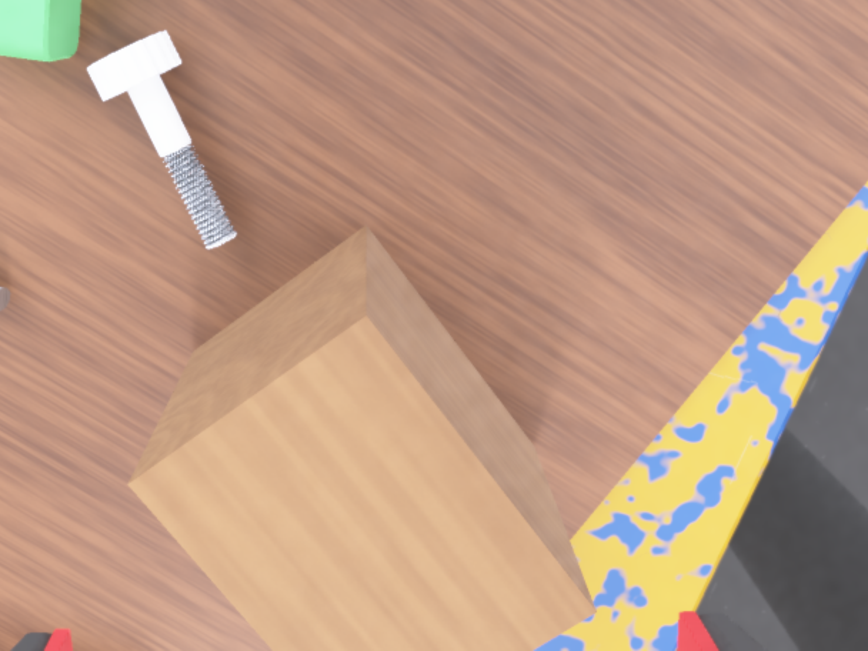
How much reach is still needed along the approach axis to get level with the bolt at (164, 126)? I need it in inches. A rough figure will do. 3
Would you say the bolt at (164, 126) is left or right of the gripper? left
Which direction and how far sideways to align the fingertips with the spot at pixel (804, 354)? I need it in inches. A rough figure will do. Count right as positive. +4
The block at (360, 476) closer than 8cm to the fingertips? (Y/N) Y.
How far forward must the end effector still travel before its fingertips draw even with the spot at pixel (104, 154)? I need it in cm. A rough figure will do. 10
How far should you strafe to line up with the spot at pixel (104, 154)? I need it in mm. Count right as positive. -61
